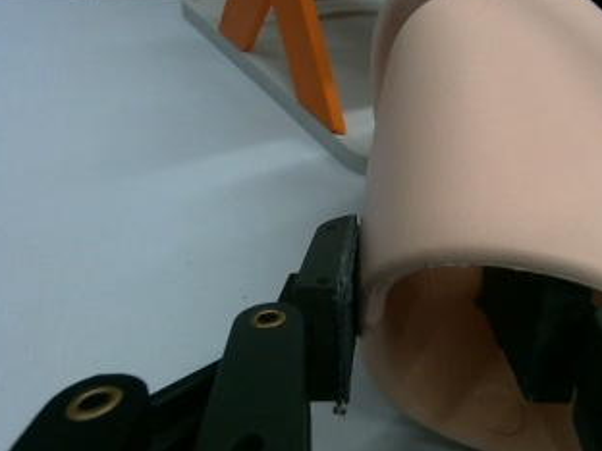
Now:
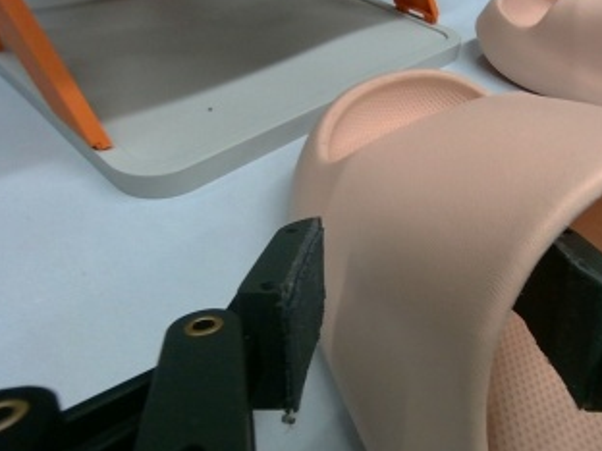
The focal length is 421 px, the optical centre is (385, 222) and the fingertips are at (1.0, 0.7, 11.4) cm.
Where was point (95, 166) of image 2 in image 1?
[324, 147]
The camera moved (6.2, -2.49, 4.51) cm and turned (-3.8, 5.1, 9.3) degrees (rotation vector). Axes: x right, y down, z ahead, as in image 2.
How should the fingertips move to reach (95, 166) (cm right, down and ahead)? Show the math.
In image 1: (324, 147)
Lens distortion: small
Corrected for the turn = (324, 147) rotated by (3.8, -5.1, -9.3) degrees = (270, 131)
Shift in x = 270 - 95 = 175 px
Pixels from centre = 270 - 385 = -115 px
Depth = (focal length * move right - pixels from centre * move ahead) / shift = (421 * 6.2 - (-115) * 4.51) / 175 = (2610.2 - (-518.65)) / 175 = 3128.85 / 175 = 17.9 cm
Right of the camera ≈ -12.5 cm
Down from the camera ≈ -2.4 cm
Offset = (right, down, depth) - fingertips = (-12.5, -2.4, 17.9) - (1.0, 0.7, 11.4) = (-13.5, -3.1, 6.5) cm
Between the fingers? no
